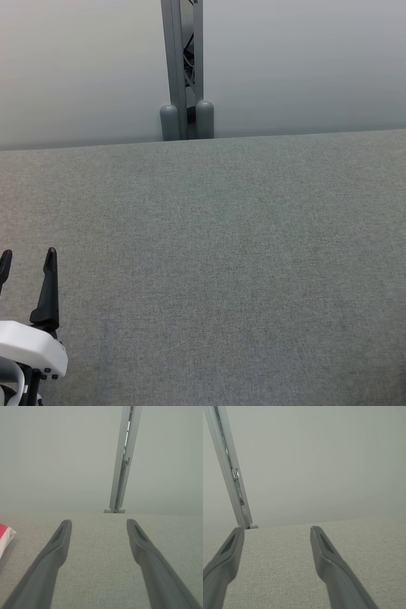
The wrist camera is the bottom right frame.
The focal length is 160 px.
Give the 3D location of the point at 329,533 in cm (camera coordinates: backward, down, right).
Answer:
(-42.3, 6.4, 5.9)

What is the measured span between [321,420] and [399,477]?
37.7 cm

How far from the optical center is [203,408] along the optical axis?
1.858 ft

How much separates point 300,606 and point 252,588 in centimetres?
8.5

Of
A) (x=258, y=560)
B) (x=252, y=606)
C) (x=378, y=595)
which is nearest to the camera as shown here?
(x=252, y=606)

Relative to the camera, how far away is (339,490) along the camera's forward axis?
2.372ft

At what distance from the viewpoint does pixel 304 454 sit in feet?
2.168

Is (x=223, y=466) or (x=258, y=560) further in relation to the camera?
(x=223, y=466)

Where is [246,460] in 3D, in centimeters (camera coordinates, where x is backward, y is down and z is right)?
(-65.4, -19.3, -23.8)

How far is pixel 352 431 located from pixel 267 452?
0.321m

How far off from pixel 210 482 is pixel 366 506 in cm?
67.7

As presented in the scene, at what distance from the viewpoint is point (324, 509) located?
2.469 feet

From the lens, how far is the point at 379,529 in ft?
1.409

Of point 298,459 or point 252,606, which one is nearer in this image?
point 252,606

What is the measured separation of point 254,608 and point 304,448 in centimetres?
57.5

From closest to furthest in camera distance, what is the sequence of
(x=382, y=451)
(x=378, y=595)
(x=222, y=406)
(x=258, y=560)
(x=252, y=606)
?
(x=252, y=606)
(x=378, y=595)
(x=258, y=560)
(x=222, y=406)
(x=382, y=451)

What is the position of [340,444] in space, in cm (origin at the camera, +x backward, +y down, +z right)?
(-65.6, -23.5, 12.8)

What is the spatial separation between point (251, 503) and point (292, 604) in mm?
563

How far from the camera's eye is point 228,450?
0.637 m

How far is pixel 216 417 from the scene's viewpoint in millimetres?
593

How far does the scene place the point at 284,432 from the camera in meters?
0.627

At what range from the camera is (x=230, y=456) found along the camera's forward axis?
64.4 centimetres
